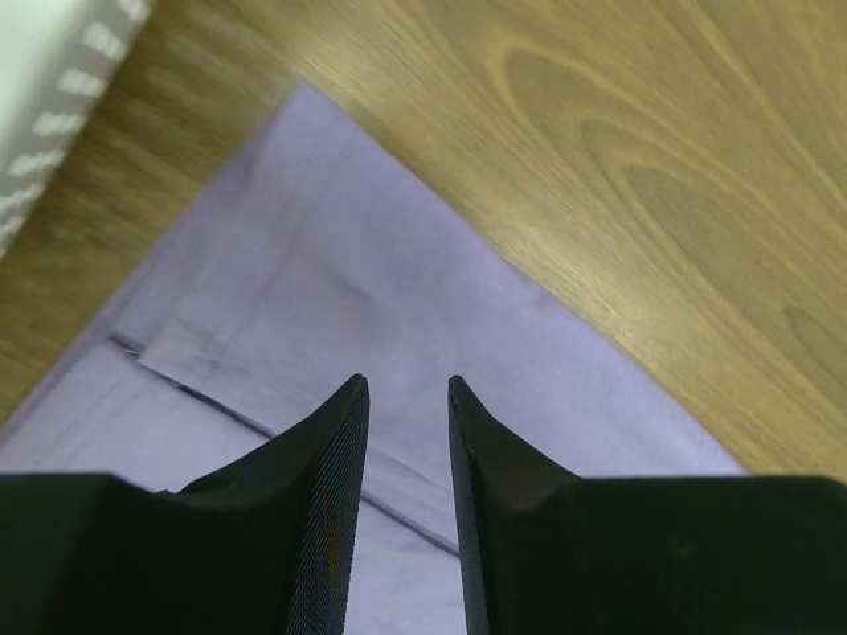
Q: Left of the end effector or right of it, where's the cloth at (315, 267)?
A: Left, as far as I can tell.
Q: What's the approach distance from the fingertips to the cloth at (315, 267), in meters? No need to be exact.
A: About 0.05 meters.
